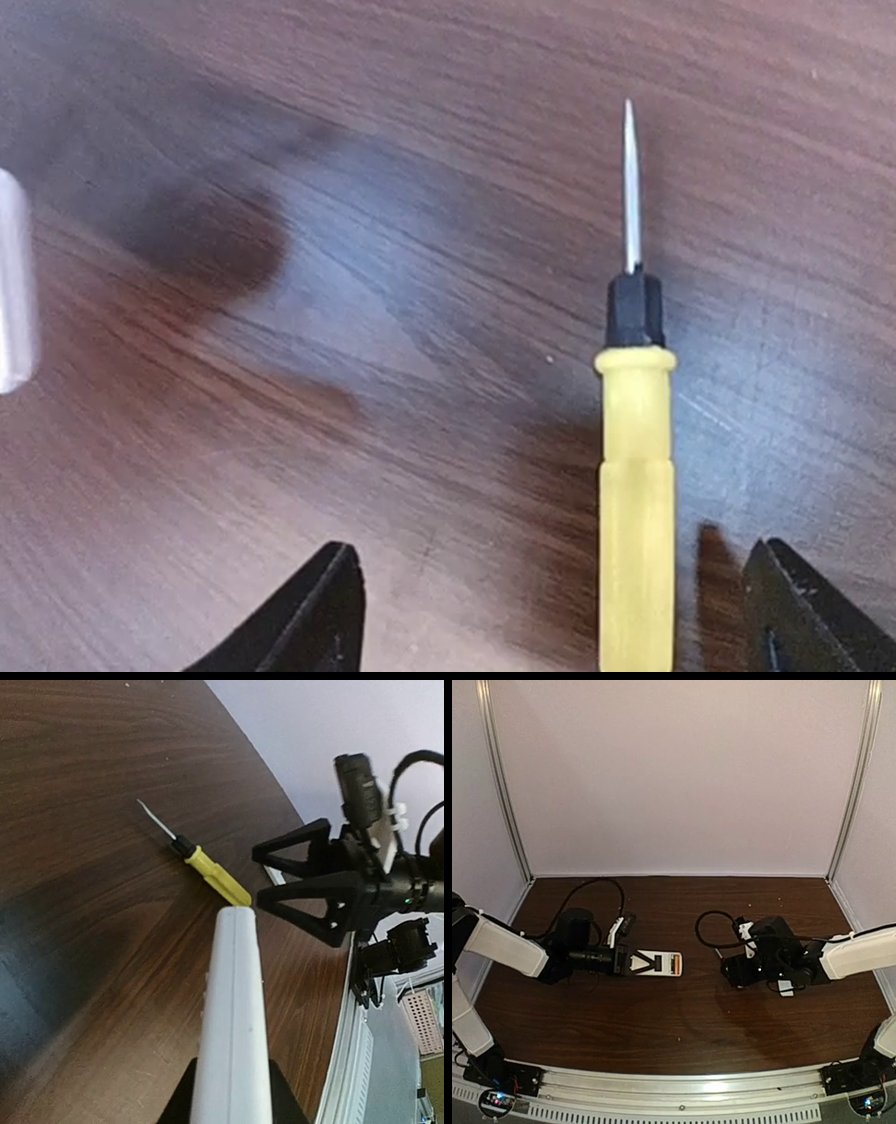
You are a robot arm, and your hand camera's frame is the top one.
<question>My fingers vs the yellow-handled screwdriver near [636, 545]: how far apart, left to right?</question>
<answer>It comes to 1.9 centimetres to the right.</answer>
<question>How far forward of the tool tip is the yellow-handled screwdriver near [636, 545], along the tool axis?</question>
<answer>Close to 2.6 centimetres.</answer>
